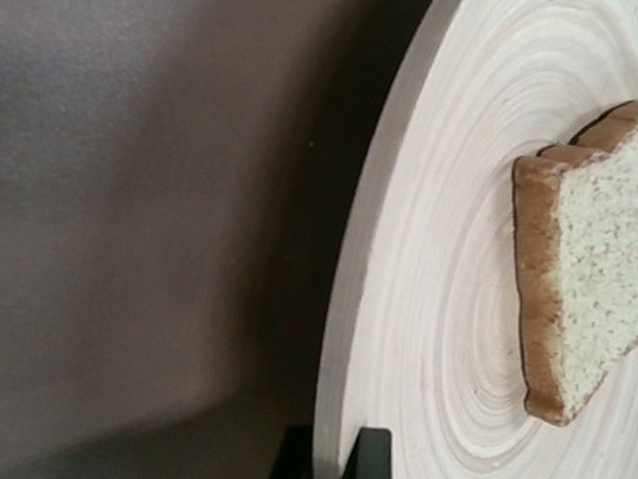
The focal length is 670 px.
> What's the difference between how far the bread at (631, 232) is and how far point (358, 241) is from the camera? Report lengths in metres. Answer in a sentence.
The front-to-back separation from point (358, 241) back to the bread at (631, 232) is 0.137 m.
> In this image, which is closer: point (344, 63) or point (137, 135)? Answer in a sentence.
Between point (137, 135) and point (344, 63), the nearer to the camera turns out to be point (137, 135).
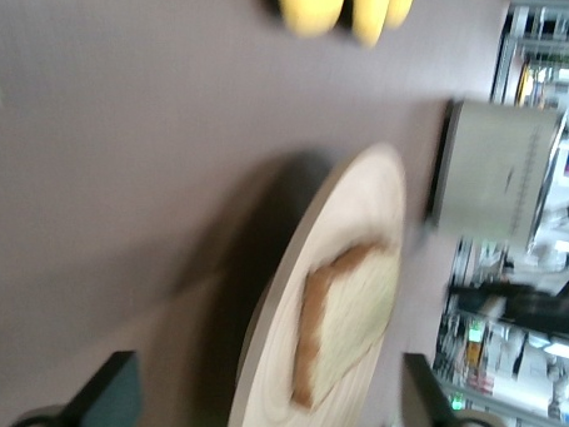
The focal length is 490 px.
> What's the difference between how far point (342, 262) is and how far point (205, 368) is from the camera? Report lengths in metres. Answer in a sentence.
The front-to-back separation from point (205, 368) back to point (342, 262) is 0.084 m.
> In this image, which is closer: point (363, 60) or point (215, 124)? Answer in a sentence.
Between point (215, 124) and point (363, 60), the nearer to the camera turns out to be point (215, 124).
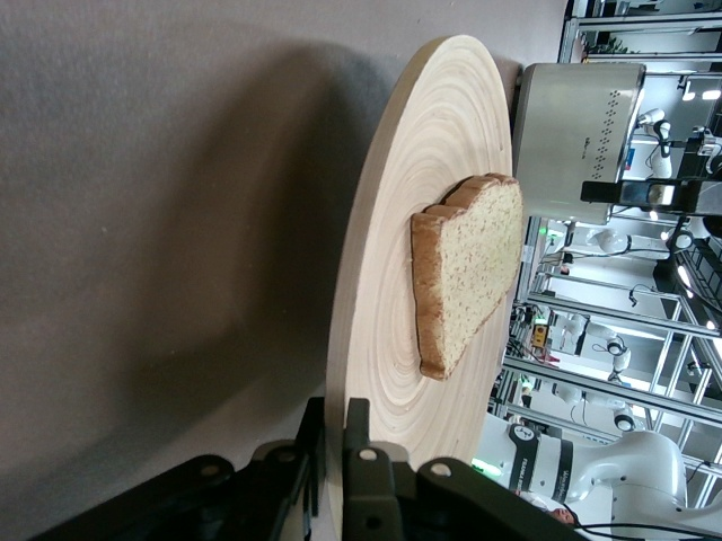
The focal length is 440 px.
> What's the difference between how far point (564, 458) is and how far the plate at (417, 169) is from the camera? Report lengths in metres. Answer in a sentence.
The front-to-back separation from the plate at (417, 169) back to point (564, 458) is 0.607 m.
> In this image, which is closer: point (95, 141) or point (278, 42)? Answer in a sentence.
Between point (278, 42) and point (95, 141), the nearer to the camera turns out to be point (95, 141).
